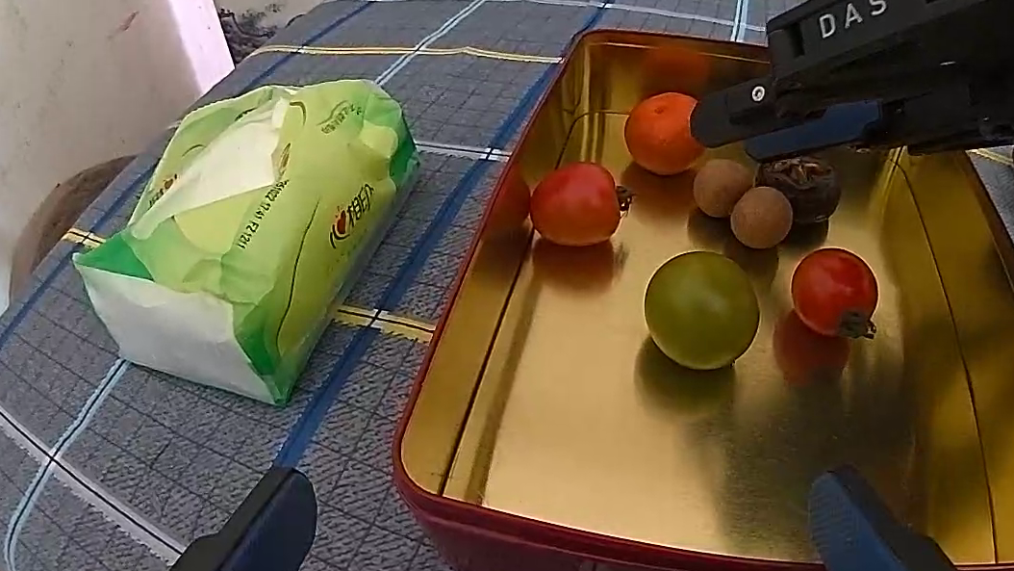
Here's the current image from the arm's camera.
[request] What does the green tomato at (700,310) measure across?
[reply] approx. 0.036 m
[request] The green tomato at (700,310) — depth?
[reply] approx. 0.173 m
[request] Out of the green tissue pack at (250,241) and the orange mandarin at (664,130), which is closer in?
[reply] the green tissue pack
